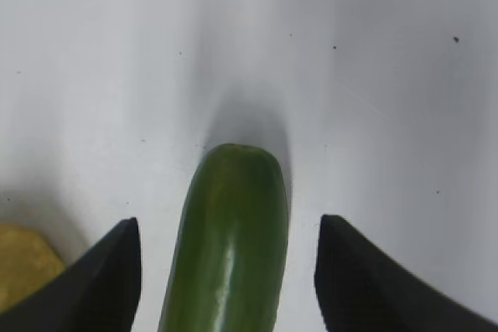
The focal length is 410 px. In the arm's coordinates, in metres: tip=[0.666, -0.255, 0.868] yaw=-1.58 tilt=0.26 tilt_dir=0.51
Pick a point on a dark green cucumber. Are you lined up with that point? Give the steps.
Dark green cucumber: pixel (228, 265)
Going straight down, the gripper lands at: (236, 212)
Error right in the picture ≈ -0.003 m
Error up in the picture ≈ -0.019 m
Picture right, in the arm's axes = (cos(yaw), sin(yaw)) = (cos(-1.58), sin(-1.58)) = (-0.009, -1.000)
Picture up, in the arm's axes = (-sin(yaw), cos(yaw)) = (1.000, -0.009)
Move = error right × picture right + error up × picture up = -0.003 × (-0.009, -1.000) + (-0.019) × (1.000, -0.009) = (-0.019, 0.003) m
Target = tip + move = (0.666, -0.255) + (-0.019, 0.003) = (0.647, -0.252) m
Distance to move = √((-0.019)² + 0.003²) = 0.019 m
Lined up (within 0.02 m)? 0.019 < 0.02, so yes
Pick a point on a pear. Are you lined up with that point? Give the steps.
Pear: pixel (0, 271)
Going straight down, the gripper lands at: (236, 212)
Error right in the picture ≈ -0.090 m
Error up in the picture ≈ -0.025 m
Picture right, in the arm's axes = (cos(yaw), sin(yaw)) = (cos(-1.58), sin(-1.58)) = (-0.009, -1.000)
Picture up, in the arm's axes = (-sin(yaw), cos(yaw)) = (1.000, -0.009)
Move = error right × picture right + error up × picture up = -0.090 × (-0.009, -1.000) + (-0.025) × (1.000, -0.009) = (-0.024, 0.090) m
Target = tip + move = (0.666, -0.255) + (-0.024, 0.090) = (0.642, -0.165) m
Distance to move = √((-0.024)² + 0.090²) = 0.093 m
Lined up (within 0.02 m)? 0.093 ≥ 0.02, so no
